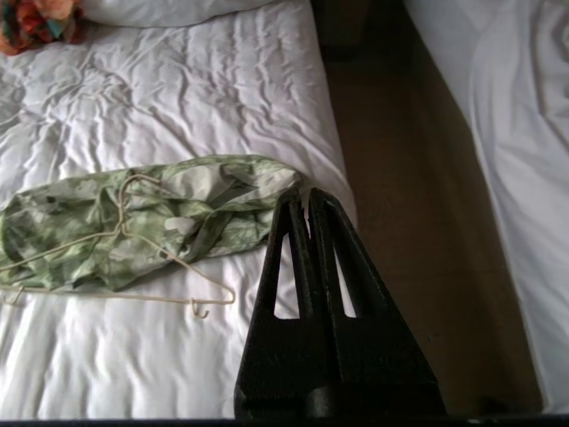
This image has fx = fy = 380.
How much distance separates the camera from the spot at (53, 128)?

80.8 cm.

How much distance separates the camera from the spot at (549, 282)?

90.7 cm.

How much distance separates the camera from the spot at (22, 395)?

52.7 cm.

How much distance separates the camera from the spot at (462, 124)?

151.5 cm.

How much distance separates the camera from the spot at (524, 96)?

100.7 cm.

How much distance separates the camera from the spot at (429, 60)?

171.3 cm.

